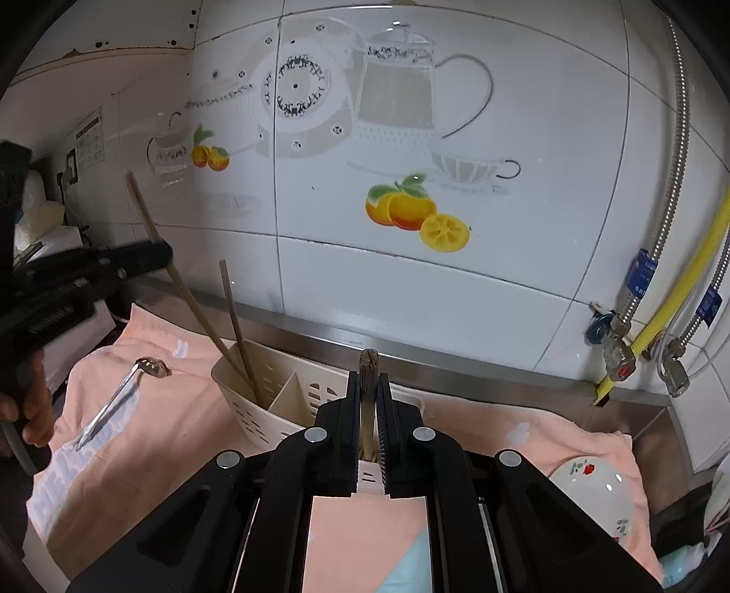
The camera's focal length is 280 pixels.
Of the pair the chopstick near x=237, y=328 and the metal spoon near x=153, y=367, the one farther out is the metal spoon.
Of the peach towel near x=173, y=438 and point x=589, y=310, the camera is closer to point x=589, y=310.
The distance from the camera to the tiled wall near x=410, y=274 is 278 millimetres.
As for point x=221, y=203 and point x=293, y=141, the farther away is point x=221, y=203.
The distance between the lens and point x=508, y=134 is 175 millimetres.
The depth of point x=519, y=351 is 292 millimetres.
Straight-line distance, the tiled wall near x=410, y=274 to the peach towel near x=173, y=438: 378 millimetres.
